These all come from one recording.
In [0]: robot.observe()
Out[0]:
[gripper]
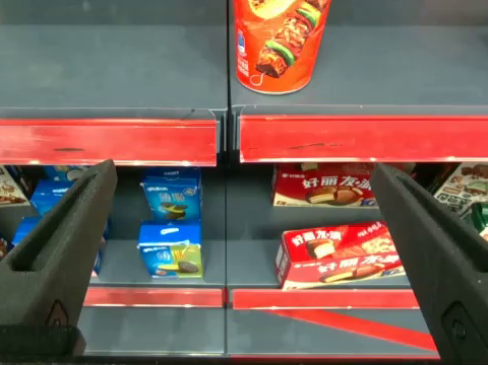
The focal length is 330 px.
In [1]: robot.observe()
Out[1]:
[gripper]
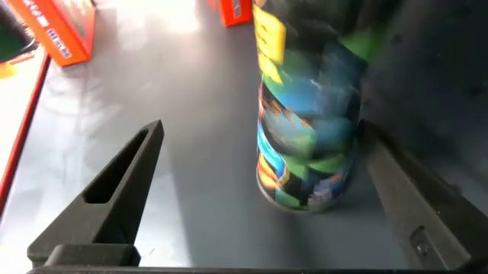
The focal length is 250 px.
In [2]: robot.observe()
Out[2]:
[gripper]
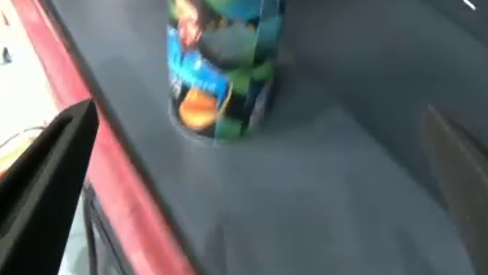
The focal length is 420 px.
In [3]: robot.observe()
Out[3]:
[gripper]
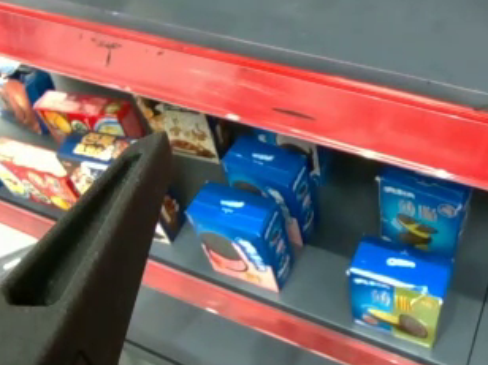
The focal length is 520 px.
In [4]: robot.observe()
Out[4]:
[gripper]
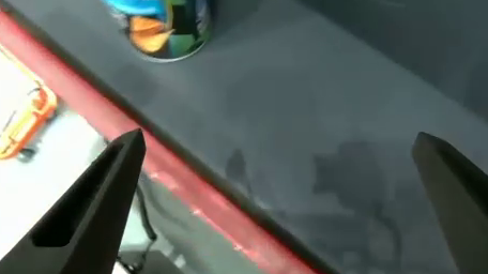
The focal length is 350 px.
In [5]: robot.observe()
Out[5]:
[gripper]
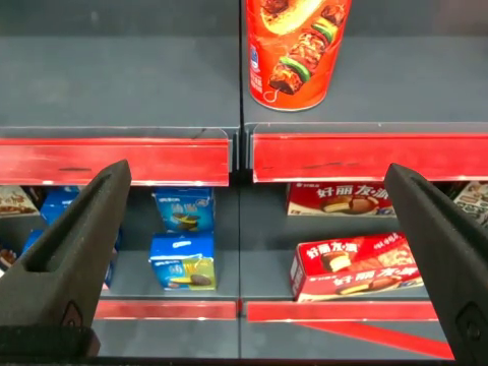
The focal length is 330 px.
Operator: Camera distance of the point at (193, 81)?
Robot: ~330 mm
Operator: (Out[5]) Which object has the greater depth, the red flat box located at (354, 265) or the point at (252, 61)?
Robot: the red flat box located at (354, 265)
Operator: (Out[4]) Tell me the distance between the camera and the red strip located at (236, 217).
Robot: ~245 mm
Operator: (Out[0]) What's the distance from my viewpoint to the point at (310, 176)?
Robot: ~620 mm
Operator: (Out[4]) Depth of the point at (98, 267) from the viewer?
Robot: ~87 mm
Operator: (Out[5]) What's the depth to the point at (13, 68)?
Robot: ~328 mm
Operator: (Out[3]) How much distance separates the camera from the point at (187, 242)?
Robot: ~667 mm
